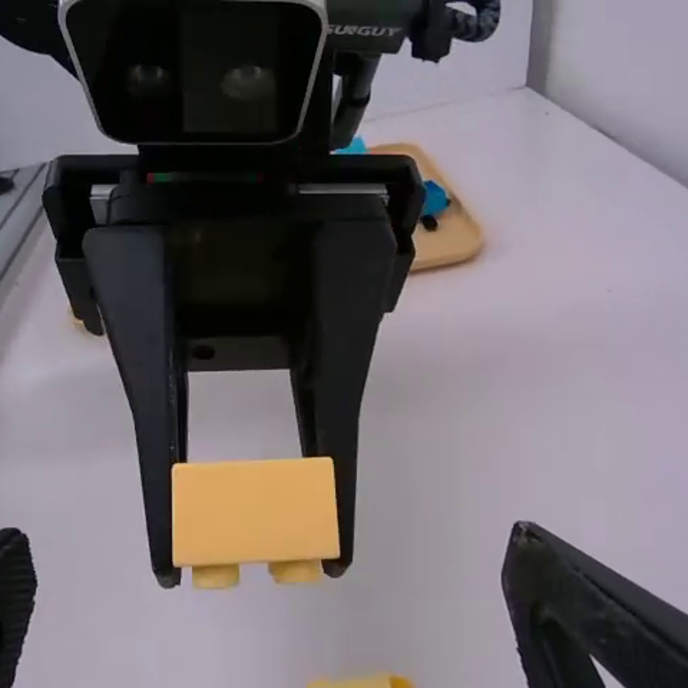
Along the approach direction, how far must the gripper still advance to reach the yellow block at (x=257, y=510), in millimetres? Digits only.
15
